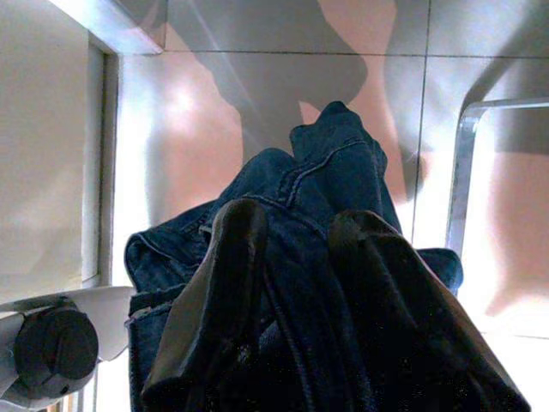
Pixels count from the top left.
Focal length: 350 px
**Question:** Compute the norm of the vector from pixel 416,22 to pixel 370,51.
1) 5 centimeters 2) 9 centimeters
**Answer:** 2

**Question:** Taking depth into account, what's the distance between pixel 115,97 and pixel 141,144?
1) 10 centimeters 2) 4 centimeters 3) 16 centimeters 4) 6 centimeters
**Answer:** 1

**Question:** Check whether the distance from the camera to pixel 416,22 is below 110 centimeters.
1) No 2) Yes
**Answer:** 2

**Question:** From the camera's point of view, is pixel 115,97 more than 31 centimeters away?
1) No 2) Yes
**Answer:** 2

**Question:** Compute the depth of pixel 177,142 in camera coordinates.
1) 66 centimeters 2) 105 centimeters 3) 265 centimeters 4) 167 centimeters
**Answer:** 1

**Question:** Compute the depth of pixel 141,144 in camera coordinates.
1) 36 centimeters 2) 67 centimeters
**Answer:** 2

